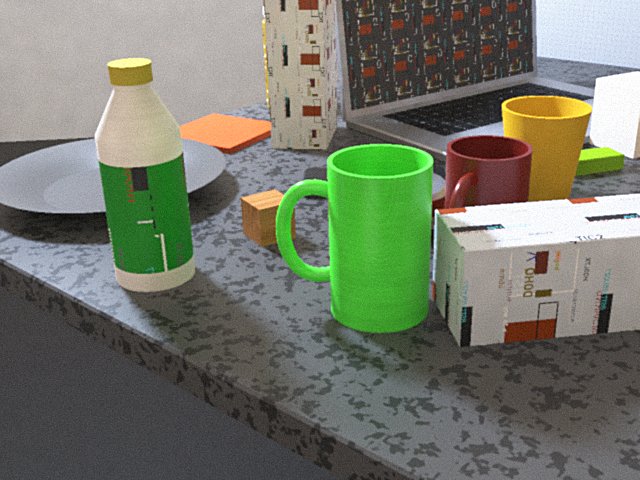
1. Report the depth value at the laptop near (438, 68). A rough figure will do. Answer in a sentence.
From the lens, the laptop near (438, 68) is about 1.04m away.
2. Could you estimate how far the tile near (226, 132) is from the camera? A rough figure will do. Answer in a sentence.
Along the camera's viewing axis, the tile near (226, 132) is 0.95m out.
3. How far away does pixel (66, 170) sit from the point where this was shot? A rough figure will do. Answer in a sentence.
Looking through the camera, pixel (66, 170) is about 0.84m away.
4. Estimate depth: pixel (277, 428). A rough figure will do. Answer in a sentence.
From the look of it, pixel (277, 428) is 0.47m from the camera.
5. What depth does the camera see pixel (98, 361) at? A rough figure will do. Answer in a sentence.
Seen from the camera, pixel (98, 361) lies at a depth of 1.93m.
